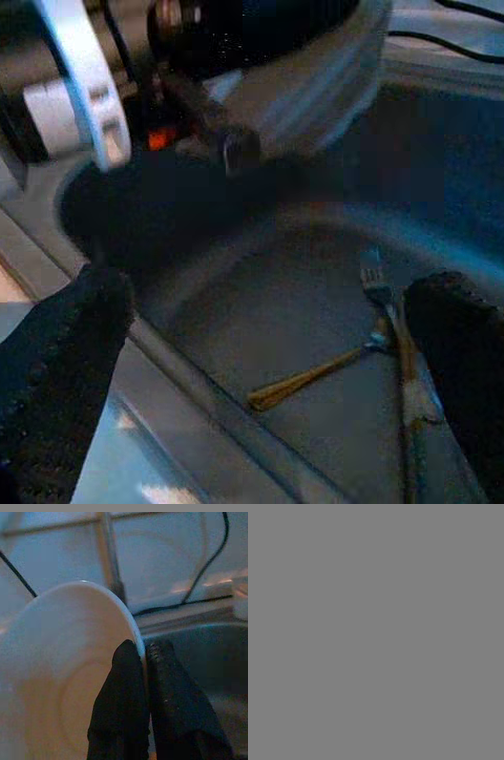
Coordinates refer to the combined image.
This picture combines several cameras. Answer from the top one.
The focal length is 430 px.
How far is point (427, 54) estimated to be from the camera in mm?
429

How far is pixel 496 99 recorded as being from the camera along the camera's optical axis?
0.353 m

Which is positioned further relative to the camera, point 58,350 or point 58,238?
point 58,238

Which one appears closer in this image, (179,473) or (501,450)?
(501,450)

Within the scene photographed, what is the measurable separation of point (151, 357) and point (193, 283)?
27.4 centimetres

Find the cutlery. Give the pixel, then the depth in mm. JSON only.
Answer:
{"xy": [378, 336], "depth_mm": 390}

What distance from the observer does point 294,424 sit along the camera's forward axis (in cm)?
33.4

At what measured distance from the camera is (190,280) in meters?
0.431

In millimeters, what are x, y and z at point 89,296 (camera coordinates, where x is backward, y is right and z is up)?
(-81, -32, -9)

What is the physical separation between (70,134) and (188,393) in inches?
3.66

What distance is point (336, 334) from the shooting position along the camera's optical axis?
0.392m

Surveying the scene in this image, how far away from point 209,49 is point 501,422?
0.405 ft

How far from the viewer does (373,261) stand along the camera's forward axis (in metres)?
0.451

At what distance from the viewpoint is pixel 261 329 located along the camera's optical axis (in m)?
0.399

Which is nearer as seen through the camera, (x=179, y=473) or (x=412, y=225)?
(x=179, y=473)

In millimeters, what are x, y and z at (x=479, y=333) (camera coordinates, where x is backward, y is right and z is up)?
(-78, 41, -15)

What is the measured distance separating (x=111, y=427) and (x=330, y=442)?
0.750ft

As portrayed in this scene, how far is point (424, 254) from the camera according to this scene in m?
0.444
